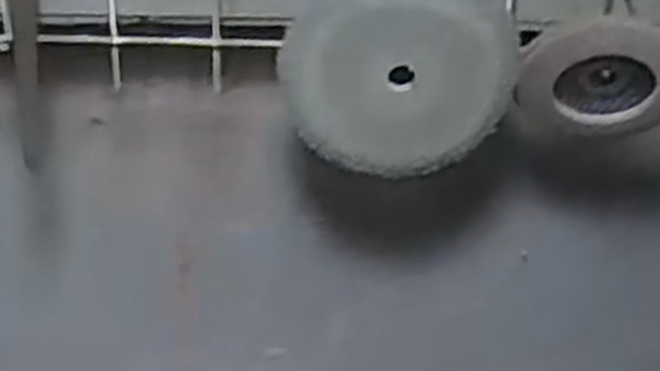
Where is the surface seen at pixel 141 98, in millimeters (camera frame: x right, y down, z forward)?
(-112, -52, 600)

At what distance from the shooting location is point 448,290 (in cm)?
70.7

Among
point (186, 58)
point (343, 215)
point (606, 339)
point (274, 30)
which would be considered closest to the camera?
point (274, 30)

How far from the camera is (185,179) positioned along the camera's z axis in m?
0.63

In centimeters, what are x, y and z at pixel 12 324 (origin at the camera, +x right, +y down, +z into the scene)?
(-22.1, 9.6, 70.1)

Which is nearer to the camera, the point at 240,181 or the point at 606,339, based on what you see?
the point at 240,181

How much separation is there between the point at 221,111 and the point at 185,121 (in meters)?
0.02

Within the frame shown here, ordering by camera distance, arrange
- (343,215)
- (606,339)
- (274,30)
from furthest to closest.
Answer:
(606,339), (343,215), (274,30)

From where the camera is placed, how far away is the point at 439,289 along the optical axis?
0.71 metres

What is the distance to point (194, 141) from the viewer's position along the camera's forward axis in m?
0.61

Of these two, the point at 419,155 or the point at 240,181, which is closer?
the point at 419,155

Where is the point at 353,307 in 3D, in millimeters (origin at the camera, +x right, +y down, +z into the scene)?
(17, 87, 707)

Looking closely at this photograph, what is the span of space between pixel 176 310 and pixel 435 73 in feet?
0.88

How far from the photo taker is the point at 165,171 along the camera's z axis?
629 millimetres

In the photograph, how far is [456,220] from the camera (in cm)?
66.2

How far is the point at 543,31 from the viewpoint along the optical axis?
53.1 cm

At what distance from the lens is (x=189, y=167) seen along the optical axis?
2.058 feet

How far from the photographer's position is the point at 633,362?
75.0cm

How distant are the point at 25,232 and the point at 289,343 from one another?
201mm

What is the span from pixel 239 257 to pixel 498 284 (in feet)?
0.61

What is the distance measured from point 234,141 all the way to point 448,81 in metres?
0.15

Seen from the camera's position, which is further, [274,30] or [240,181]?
[240,181]

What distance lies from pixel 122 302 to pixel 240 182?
135mm
